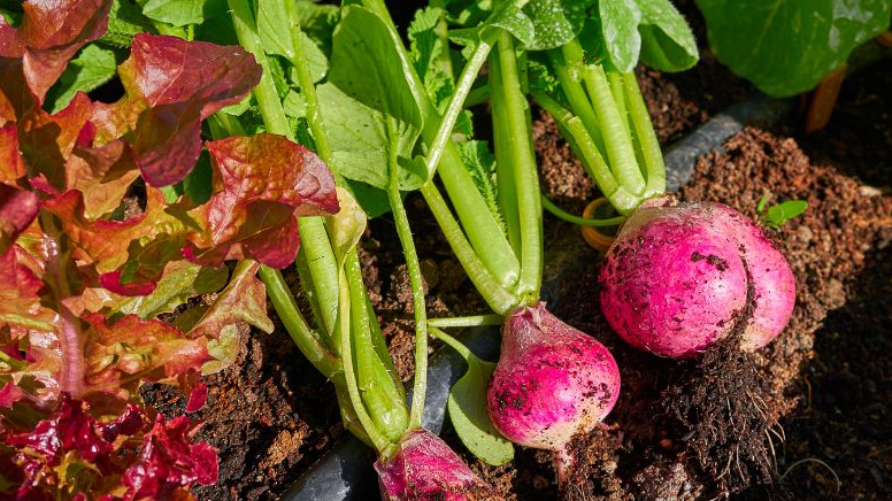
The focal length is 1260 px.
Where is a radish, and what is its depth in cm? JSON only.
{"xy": [692, 279], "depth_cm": 30.1}
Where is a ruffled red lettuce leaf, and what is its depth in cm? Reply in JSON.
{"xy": [181, 98], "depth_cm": 25.4}
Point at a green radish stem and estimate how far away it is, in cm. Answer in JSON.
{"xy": [415, 293], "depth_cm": 29.4}
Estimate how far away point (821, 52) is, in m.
0.34
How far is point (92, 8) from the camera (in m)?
0.25
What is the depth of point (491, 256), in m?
0.31
